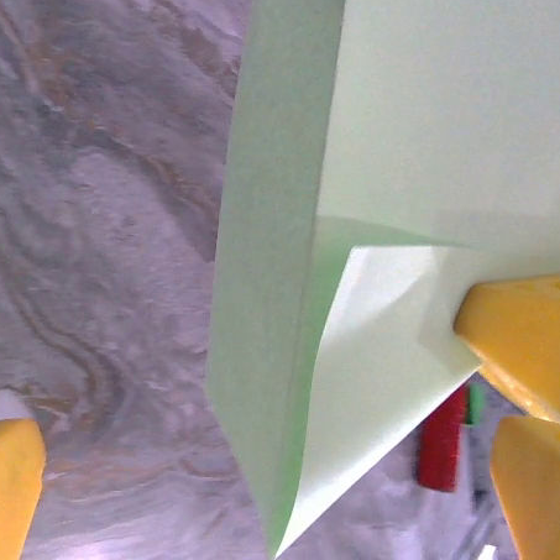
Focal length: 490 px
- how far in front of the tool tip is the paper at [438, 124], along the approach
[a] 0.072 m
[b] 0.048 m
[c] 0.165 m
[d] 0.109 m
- [b]
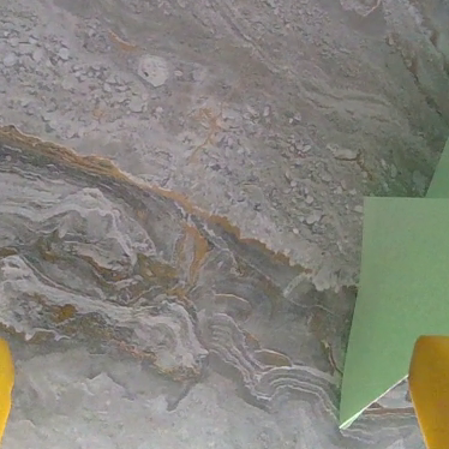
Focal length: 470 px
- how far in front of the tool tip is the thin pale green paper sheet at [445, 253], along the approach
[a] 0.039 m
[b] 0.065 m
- [b]
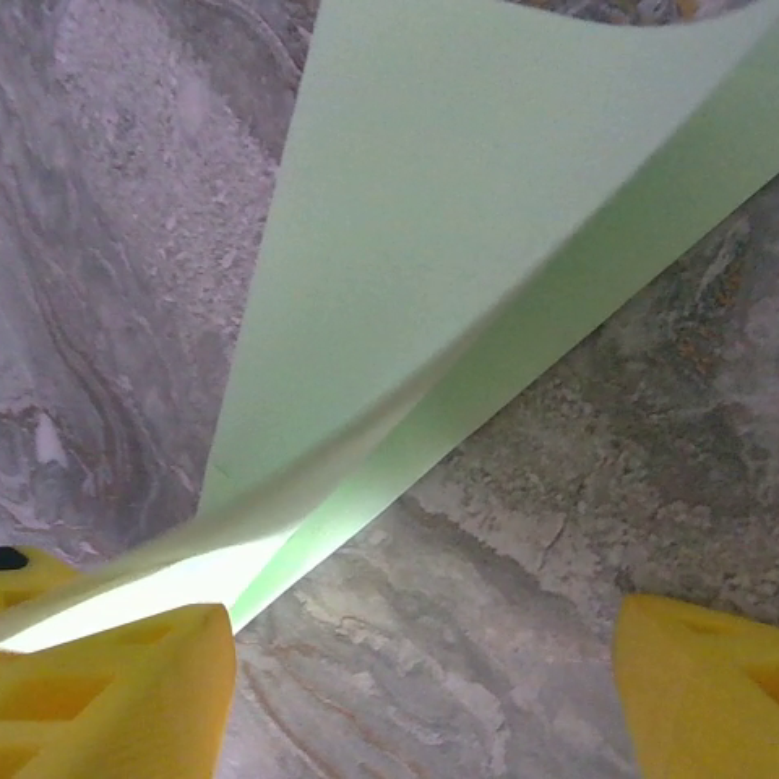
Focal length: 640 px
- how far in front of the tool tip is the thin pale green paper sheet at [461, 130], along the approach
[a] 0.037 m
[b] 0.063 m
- [a]
